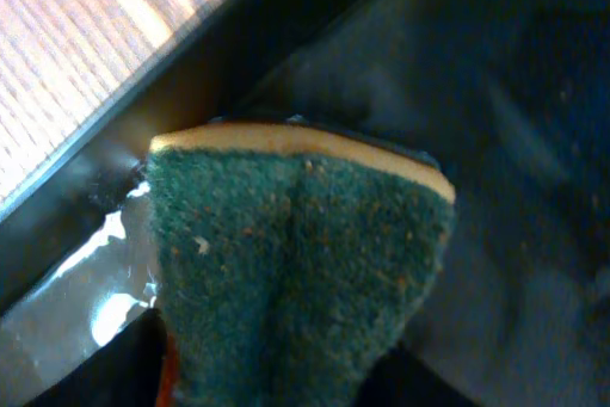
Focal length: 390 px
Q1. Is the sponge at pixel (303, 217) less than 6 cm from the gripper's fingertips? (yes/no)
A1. Yes.

